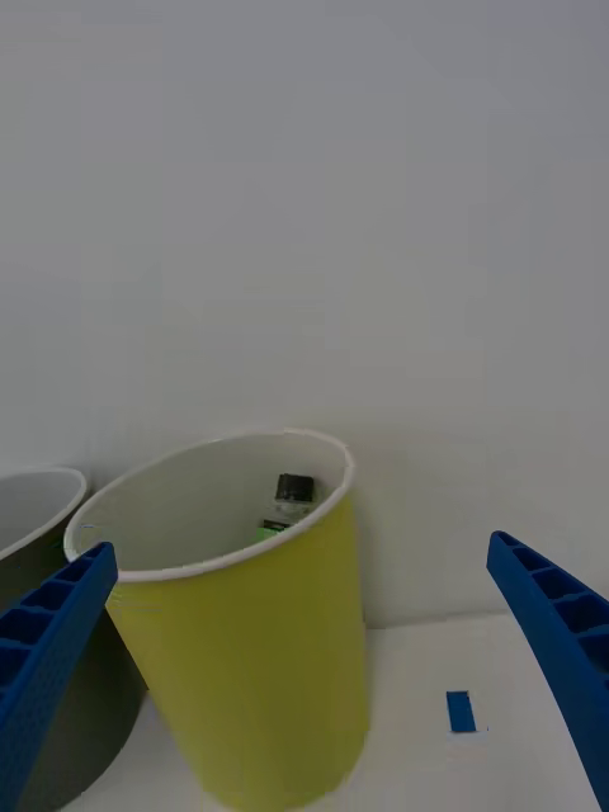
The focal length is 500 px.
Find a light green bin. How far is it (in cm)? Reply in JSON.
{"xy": [260, 659], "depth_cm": 29.8}
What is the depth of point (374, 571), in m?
0.48
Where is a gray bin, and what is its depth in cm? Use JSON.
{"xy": [98, 711], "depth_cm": 40.5}
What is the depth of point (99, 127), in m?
0.39
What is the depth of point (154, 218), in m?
0.41
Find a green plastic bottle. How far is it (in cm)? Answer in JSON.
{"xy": [288, 508], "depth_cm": 43.0}
